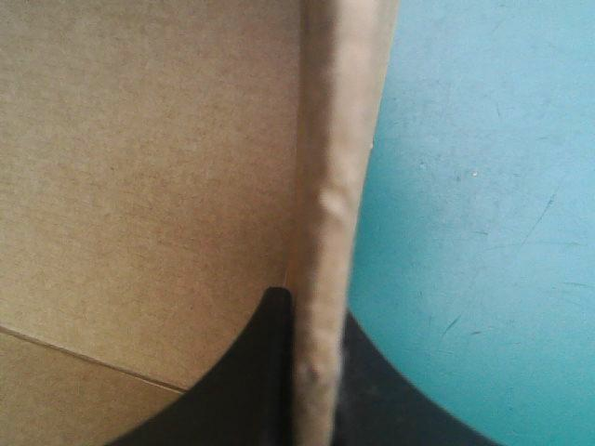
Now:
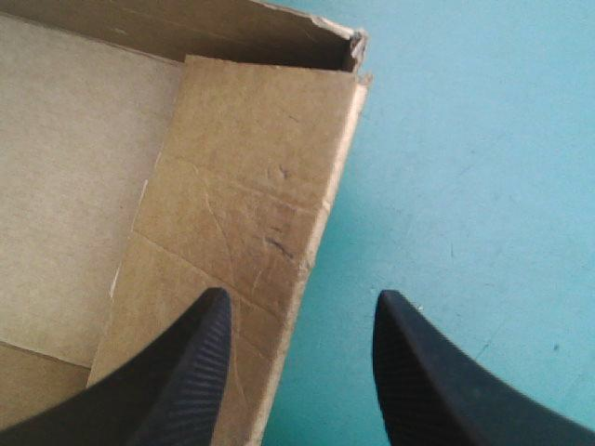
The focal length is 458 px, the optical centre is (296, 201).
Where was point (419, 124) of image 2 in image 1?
out of view
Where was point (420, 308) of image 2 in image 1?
[474, 174]
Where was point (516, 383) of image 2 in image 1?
[589, 234]
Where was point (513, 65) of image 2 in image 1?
out of view
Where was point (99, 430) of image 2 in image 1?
on the gripper
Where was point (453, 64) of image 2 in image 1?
out of view
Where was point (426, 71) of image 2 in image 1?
out of view
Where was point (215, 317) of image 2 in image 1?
on the gripper
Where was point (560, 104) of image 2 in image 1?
out of view
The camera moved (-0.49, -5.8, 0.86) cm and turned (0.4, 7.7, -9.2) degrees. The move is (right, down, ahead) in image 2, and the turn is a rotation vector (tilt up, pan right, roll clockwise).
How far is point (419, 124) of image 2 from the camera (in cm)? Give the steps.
Same point in image 1: out of view, so can't triangulate
Depth by eye ≈ 24.5 cm
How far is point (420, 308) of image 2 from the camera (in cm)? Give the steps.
Same point in image 1: (474, 174)
Lens distortion: small
Without the rotation = (474, 174) rotated by (-0.4, -7.7, 9.2) degrees = (408, 201)
Disparity in y = 201 − 308 = -107 px
Pixels from centre = 201 − 201 = 0 px
Depth = (focal length × move down − pixels from centre × move ahead) / disparity = (458 × (-5.8) − 0 × 0.86) / (-107) = (-2656.4 − 0) / (-107) = -2656.4 / (-107) = 24.8 cm
